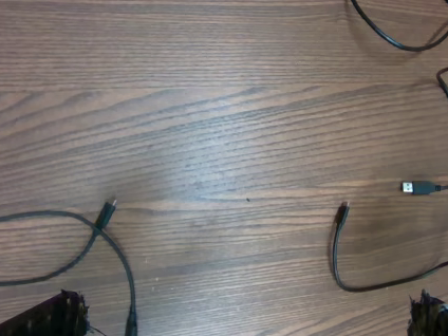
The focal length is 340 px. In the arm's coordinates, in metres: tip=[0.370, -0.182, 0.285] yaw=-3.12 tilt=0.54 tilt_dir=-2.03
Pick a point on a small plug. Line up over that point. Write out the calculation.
Small plug: pixel (417, 188)
Going straight down, the gripper lands at: (180, 226)
Offset right in the picture ≈ 0.304 m
Offset up in the picture ≈ 0.045 m
Picture right, in the arm's axes = (cos(yaw), sin(yaw)) = (cos(-3.12), sin(-3.12)) = (-1.000, -0.022)
Picture up, in the arm's axes = (-sin(yaw), cos(yaw)) = (0.022, -1.000)
Move = offset right * picture right + offset up * picture up = 0.304 * (-1.000, -0.022) + 0.045 * (0.022, -1.000) = (-0.303, -0.052) m
Goal = tip + move = (0.370, -0.182) + (-0.303, -0.052) = (0.067, -0.234) m
Length of the move = sqrt((-0.303)^2 + (-0.052)^2) = 0.307 m
Lined up to begin with (within 0.02 m)? 0.307 >= 0.02, so no
